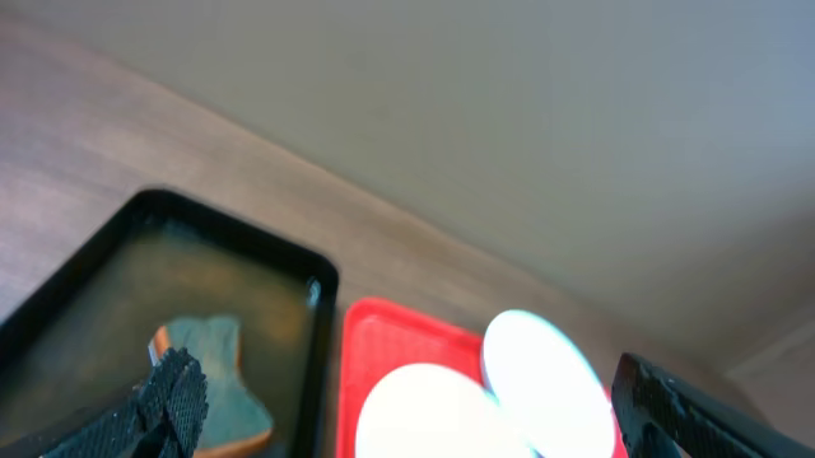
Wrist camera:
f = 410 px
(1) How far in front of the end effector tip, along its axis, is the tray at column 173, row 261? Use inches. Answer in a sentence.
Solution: Moving straight along its axis, the tool tip reaches the level of the tray at column 173, row 261 after 9.0 in.
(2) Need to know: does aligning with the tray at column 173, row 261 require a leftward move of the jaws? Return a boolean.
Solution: true
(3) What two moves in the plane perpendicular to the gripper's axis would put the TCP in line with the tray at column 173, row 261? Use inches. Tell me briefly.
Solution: Move 7.8 in left and 4.1 in down.
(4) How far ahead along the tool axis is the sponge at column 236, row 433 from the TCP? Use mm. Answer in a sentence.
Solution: The approach-axis offset between the TCP and the sponge at column 236, row 433 is 98 mm.
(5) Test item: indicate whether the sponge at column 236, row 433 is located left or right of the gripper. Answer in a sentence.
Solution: Relative to the end effector, the sponge at column 236, row 433 falls on the left.
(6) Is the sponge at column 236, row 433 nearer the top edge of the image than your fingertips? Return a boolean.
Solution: False.
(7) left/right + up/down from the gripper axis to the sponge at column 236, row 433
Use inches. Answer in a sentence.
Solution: It's 4.1 in left and 5.8 in down in the gripper's frame.
